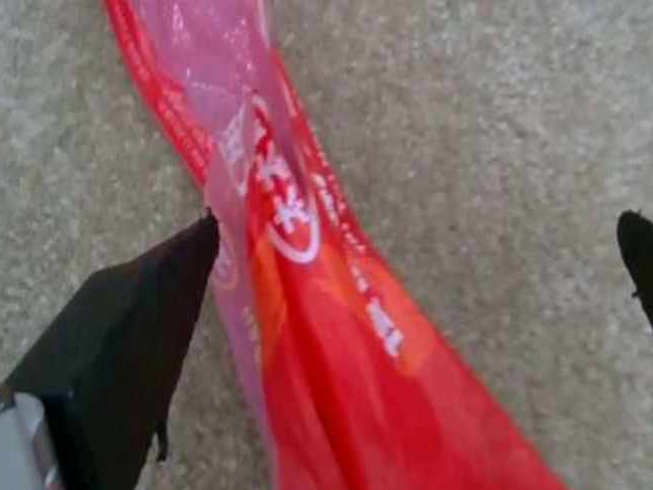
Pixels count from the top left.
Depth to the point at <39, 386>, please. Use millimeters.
around 75 millimeters

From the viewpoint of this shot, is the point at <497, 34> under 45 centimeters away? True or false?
true

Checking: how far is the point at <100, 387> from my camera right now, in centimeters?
around 8 centimeters

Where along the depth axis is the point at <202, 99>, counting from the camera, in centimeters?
around 14 centimeters

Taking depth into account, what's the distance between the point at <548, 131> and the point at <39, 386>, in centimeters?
around 17 centimeters

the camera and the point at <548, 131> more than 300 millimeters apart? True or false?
false

